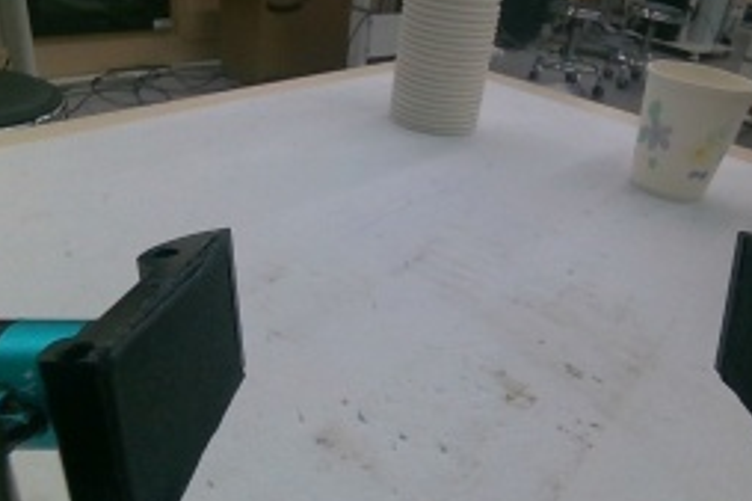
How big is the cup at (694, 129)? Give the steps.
Actual size ≈ 9.6 cm
Endpoints: (681, 201), (706, 66)
Apparent size = sqrt((706 - 681)^2 + (201 - 66)^2) = 137 px
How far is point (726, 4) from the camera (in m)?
3.705
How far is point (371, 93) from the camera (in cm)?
56.8
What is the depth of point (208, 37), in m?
2.752
